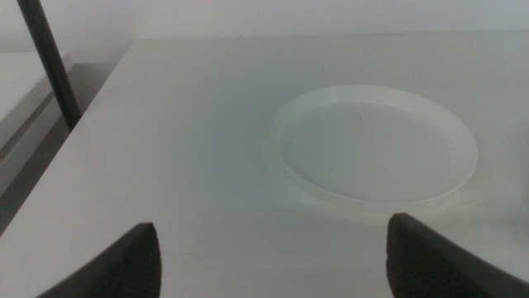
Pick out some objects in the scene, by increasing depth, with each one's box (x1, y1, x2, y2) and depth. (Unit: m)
- black pole: [17, 0, 81, 131], 0.365 m
- white round plate: [270, 85, 478, 212], 0.369 m

